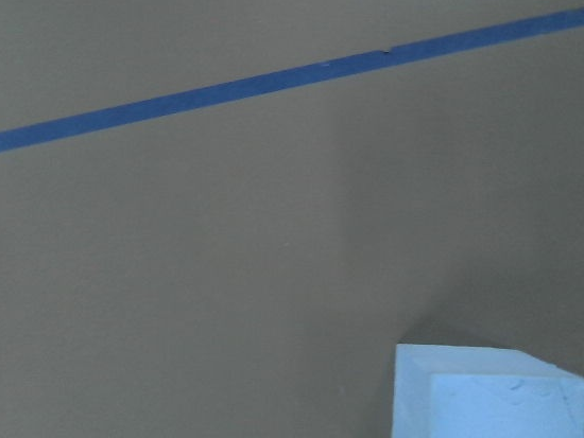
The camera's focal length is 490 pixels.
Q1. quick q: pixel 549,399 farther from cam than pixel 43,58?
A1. No.

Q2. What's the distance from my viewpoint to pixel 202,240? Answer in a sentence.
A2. The range from the camera to pixel 202,240 is 0.250 metres.

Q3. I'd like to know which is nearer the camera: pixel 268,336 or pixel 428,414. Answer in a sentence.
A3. Of the two, pixel 268,336 and pixel 428,414, the one nearest the camera is pixel 428,414.

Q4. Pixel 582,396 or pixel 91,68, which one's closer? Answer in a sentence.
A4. When pixel 91,68 and pixel 582,396 are compared by distance to the camera, the closer is pixel 582,396.

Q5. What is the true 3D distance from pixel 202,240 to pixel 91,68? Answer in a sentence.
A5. The direct distance between pixel 202,240 and pixel 91,68 works out to 0.105 metres.

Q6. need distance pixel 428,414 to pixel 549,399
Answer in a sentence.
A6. The segment joining pixel 428,414 and pixel 549,399 has a length of 0.046 metres.

